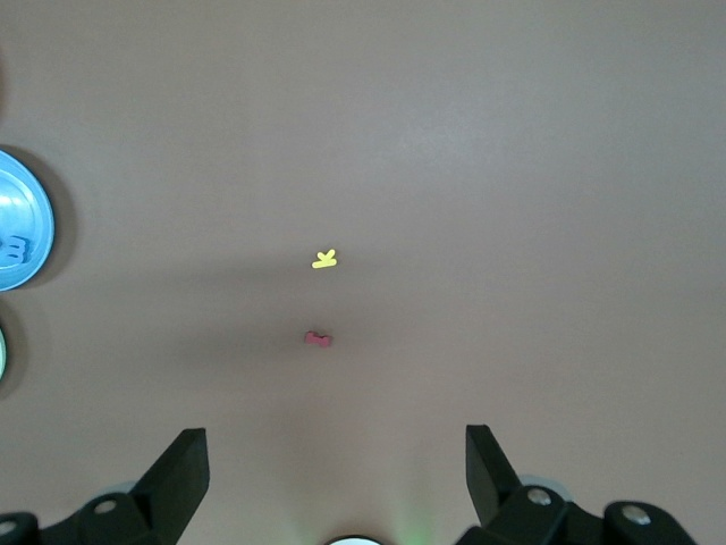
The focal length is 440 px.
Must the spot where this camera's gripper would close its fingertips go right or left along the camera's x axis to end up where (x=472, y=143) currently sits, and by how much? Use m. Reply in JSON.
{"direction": "right", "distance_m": 0.152}

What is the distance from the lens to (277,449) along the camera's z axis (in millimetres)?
661

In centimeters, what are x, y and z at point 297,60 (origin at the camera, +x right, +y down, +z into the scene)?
(-8.7, -27.4, 56.0)

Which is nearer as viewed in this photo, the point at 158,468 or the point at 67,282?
the point at 158,468

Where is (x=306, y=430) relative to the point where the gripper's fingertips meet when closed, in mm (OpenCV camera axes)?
(-77, 174, 492)

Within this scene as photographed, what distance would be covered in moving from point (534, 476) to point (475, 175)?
18.23 inches

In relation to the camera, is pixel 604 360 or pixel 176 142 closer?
pixel 176 142

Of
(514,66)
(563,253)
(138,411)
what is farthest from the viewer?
(138,411)

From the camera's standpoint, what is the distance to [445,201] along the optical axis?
1.940 feet

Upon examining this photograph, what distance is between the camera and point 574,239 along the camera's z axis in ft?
1.97

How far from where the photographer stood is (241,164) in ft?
1.92

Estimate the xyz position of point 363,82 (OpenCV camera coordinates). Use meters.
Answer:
(-0.002, -0.247, 0.564)

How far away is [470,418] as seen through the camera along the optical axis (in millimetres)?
650

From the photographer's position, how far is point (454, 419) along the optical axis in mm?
651

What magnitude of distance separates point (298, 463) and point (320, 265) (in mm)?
310

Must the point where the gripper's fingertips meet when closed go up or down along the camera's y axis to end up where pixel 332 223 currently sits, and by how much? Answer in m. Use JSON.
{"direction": "up", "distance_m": 0.129}

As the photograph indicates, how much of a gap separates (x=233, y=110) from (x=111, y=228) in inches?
9.22

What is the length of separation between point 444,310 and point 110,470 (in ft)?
1.85

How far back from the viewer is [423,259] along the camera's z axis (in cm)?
60.6

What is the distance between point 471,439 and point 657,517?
5.6 cm

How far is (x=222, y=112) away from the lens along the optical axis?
0.57 meters

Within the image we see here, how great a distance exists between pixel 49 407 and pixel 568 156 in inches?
32.57

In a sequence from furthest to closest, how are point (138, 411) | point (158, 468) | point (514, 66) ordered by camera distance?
point (138, 411) → point (514, 66) → point (158, 468)

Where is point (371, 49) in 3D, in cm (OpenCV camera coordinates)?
(0.8, -28.7, 55.7)

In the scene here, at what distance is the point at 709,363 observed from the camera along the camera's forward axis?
0.63 meters

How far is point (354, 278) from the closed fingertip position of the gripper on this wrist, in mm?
451

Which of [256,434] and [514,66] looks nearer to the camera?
[514,66]
